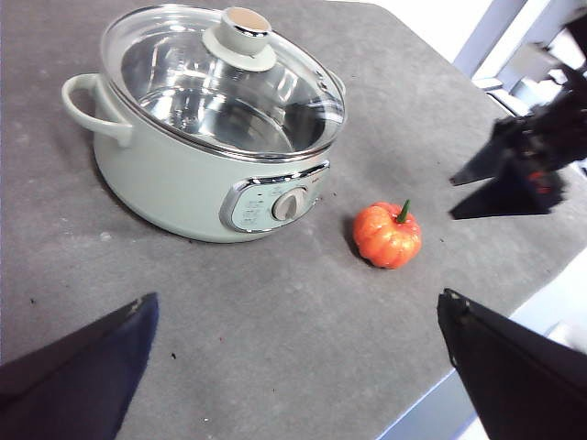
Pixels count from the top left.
If a printed copy of the photo were rotated by 180 degrees once, where would the orange pumpkin be, left or right? -> Left
Is the right half of the image free of the part of the pot seen at (x=180, y=158)? -> Yes
